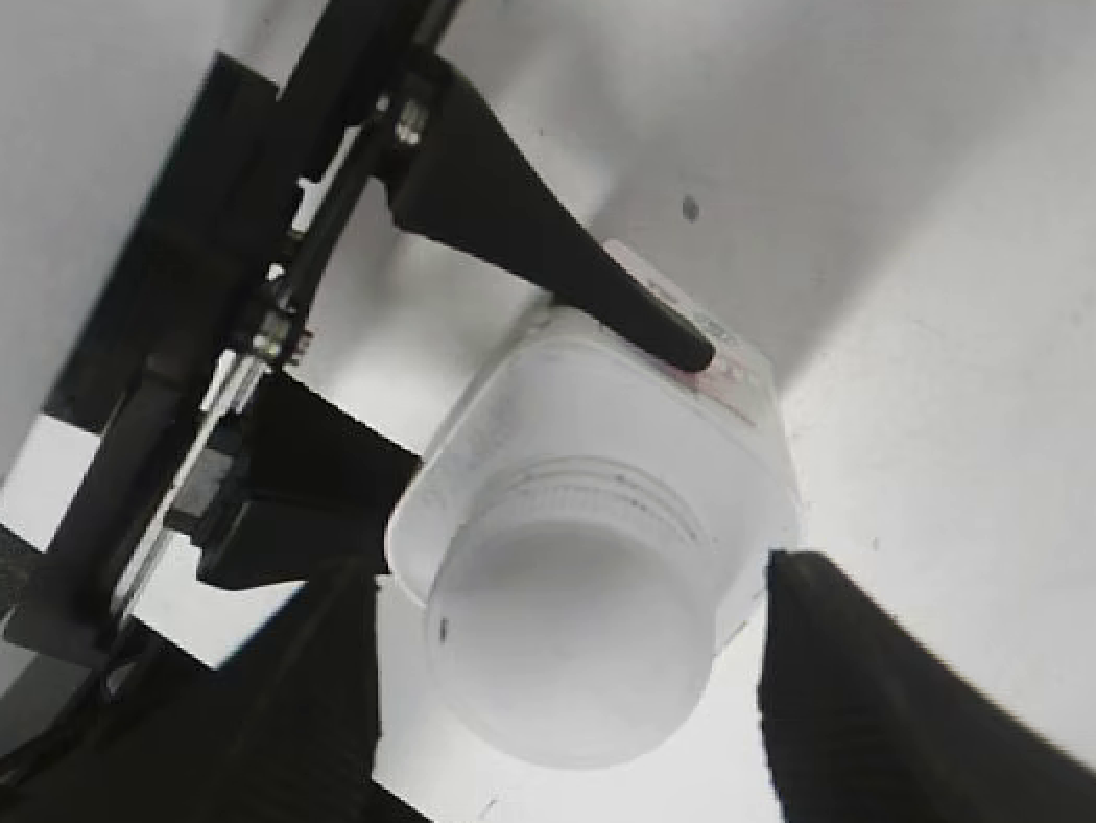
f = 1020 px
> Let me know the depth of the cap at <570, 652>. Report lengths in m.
The camera is 0.132 meters from the cap at <570, 652>.
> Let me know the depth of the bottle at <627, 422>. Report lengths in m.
The camera is 0.152 meters from the bottle at <627, 422>.
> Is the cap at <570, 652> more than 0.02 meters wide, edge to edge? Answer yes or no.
yes
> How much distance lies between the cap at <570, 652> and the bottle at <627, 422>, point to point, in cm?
roughly 3.6 centimeters
